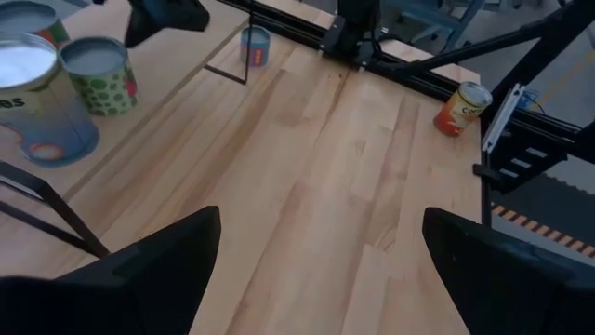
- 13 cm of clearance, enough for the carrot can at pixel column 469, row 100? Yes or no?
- yes
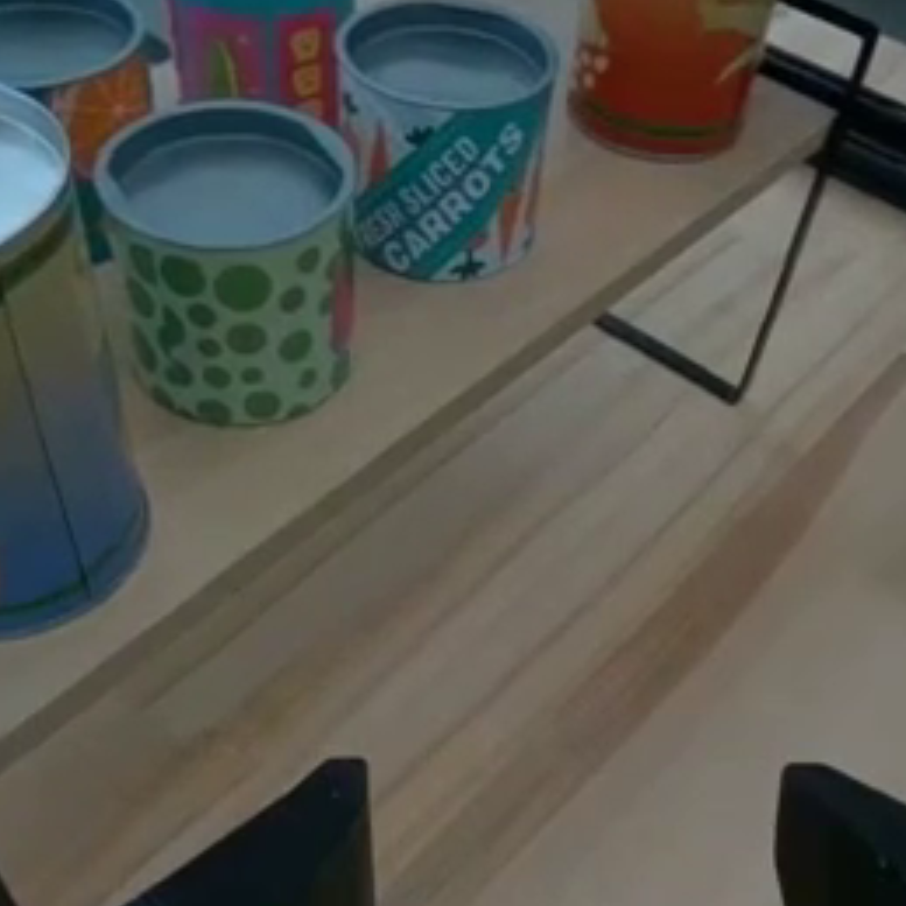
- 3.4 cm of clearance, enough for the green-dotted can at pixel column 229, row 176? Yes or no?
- no
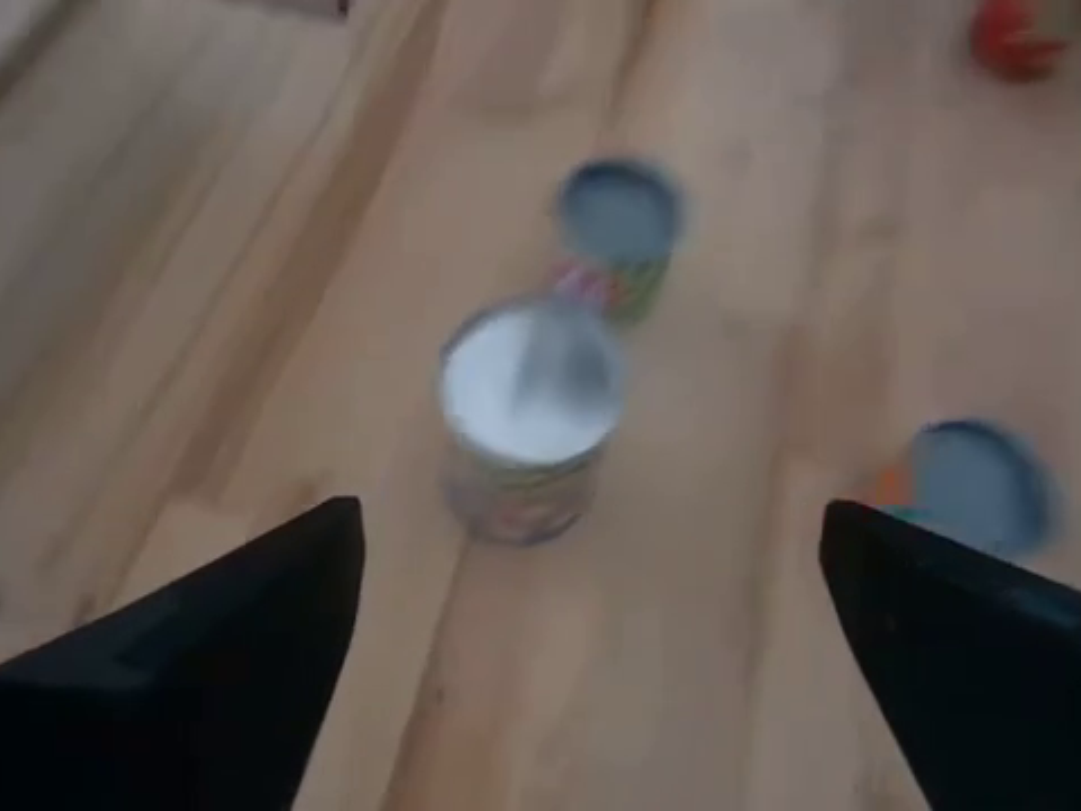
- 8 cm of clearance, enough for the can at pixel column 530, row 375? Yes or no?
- yes
